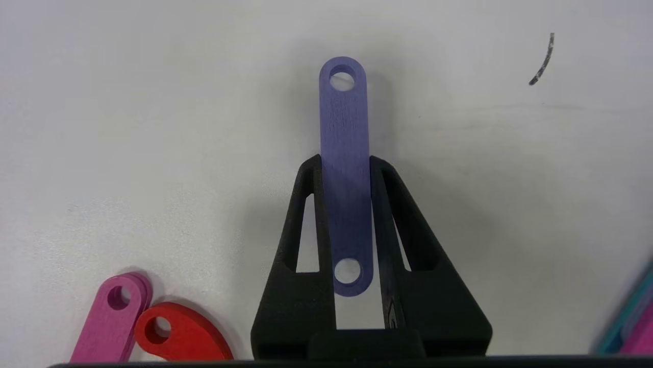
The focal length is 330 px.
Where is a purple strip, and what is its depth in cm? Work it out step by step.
Position in the image: (343, 104)
Endpoints: (341, 56), (350, 296)
Apparent span = sqrt((350 - 341)**2 + (296 - 56)**2) = 240 px
True span ~ 8.7 cm
Depth = focal length * true span / apparent span = 330 * 8.7 / 240 = 12.0 cm
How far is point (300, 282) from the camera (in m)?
0.078
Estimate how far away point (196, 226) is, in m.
0.140
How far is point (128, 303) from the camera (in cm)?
13.4
